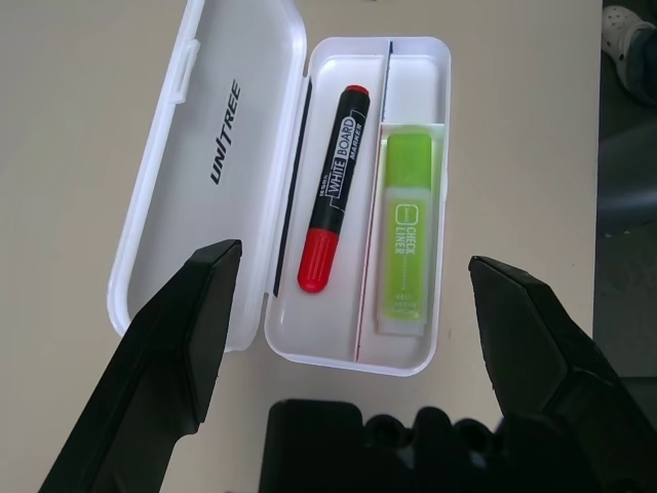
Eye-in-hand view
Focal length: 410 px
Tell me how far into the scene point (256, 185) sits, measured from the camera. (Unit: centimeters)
About 21.8 cm from the camera.
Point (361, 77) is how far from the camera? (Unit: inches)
Estimated at 10.1 in.
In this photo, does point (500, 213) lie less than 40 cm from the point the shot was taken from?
yes
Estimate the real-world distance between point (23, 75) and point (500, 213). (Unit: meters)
It's about 0.360 m.
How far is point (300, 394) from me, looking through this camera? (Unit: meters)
Somewhere near 0.206 m.
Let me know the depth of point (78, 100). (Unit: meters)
It's roughly 0.295 m from the lens.
